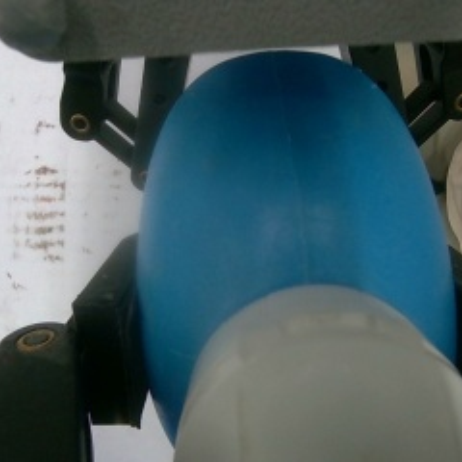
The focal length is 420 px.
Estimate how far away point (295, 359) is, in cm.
5.4
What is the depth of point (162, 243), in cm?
7.5
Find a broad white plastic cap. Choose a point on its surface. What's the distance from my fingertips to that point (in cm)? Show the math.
Where the fingertips would meet: pixel (274, 259), depth ≈ 11.4 cm
Broad white plastic cap: pixel (324, 385), depth ≈ 5.2 cm
Forward = object depth − fingertip depth = 5.2 − 11.4 = -6.2 cm
Right of the fingertips ≈ 0.1 cm
Down from the fingertips ≈ 1.2 cm
Total distance = √(forward² + right² + down²) = √((-6.2)² + 0.1² + 1.2²) = 6.3 cm
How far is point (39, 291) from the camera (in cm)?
32.0
